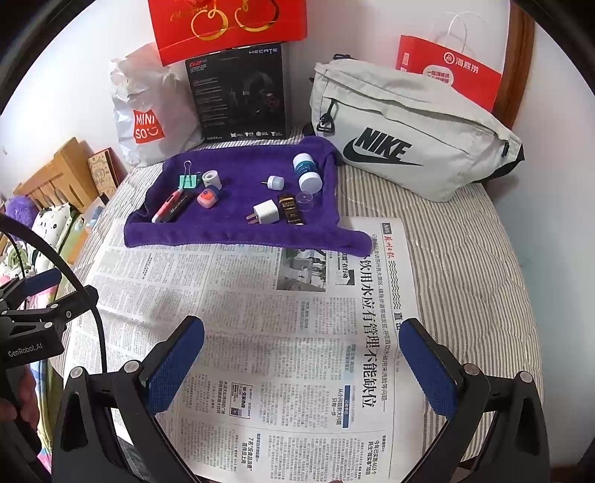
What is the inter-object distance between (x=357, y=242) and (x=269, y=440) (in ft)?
0.84

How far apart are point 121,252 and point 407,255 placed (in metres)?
0.47

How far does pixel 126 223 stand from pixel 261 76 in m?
0.38

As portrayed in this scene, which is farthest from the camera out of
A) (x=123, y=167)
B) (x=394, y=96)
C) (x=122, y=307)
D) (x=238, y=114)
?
(x=123, y=167)

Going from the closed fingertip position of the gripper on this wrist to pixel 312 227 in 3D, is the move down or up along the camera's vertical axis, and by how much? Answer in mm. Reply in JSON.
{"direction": "up", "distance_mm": 68}

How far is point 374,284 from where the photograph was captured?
0.904 feet

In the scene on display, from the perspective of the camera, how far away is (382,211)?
350mm

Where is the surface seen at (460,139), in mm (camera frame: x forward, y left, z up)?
(263, -249, 178)

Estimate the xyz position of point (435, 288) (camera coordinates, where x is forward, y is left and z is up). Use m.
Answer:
(0.270, -0.180, -0.047)

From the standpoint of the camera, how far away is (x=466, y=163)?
0.28 m

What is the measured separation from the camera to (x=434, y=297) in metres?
0.26

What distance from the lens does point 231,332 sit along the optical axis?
0.24 meters

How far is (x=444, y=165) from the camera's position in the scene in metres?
0.30

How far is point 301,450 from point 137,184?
0.60m

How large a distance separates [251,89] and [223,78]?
6.8 cm

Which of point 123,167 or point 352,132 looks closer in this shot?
point 352,132

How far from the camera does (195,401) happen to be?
19.5 centimetres

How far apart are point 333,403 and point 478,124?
0.43 m

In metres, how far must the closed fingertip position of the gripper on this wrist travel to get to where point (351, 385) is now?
0.14

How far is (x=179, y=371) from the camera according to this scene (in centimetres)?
7.6

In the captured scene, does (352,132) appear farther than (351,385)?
Yes

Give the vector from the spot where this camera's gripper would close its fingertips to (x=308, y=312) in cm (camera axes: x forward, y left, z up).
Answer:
(13.0, -0.6, -3.2)

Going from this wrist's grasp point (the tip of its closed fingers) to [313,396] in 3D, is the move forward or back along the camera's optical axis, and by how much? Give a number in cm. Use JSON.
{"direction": "forward", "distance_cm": 7.5}

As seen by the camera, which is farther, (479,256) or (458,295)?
(479,256)

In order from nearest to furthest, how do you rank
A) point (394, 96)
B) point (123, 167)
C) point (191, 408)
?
1. point (191, 408)
2. point (394, 96)
3. point (123, 167)

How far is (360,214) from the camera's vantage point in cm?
34.6

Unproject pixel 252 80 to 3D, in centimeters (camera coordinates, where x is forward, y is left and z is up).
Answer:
(36.0, 10.2, 35.0)
